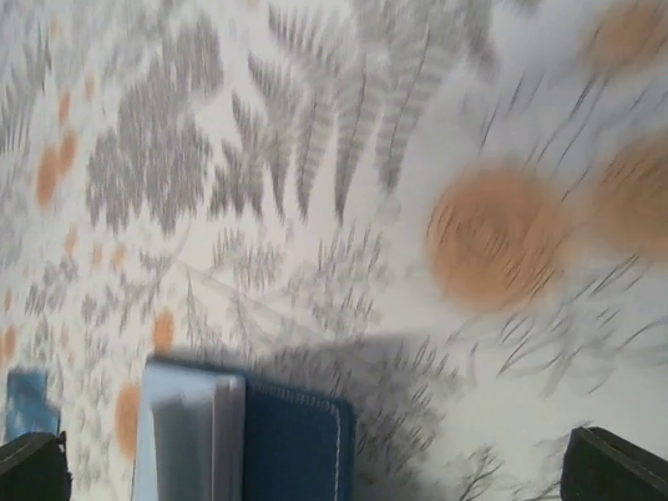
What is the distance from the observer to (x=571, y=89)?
13.6 centimetres

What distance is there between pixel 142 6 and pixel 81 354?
0.211 m

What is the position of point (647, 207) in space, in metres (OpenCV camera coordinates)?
(0.069, -0.009, 0.122)

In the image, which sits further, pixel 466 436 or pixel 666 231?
pixel 466 436

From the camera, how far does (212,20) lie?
9.95 inches

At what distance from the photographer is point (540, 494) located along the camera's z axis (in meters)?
0.130

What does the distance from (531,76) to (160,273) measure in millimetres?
193

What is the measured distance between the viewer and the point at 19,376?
1.309 feet

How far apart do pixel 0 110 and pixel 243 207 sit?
41.2 centimetres

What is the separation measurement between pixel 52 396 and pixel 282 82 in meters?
0.273

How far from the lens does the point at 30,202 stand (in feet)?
1.362

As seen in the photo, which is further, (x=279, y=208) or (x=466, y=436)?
(x=279, y=208)

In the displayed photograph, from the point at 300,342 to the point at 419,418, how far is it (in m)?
0.054

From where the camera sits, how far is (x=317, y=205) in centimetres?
19.3

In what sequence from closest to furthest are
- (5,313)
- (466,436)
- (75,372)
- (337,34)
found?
(466,436)
(337,34)
(75,372)
(5,313)

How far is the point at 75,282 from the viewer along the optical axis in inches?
13.33

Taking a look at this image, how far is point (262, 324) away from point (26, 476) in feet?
0.420

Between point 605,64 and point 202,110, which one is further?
point 202,110

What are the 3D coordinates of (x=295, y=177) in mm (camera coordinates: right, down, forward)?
(-15, -27, 202)

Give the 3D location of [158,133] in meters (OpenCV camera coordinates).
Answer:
(-0.092, -0.061, 0.279)

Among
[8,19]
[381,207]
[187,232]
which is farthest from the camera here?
[8,19]

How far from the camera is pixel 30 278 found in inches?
15.76

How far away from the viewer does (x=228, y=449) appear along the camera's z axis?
195mm
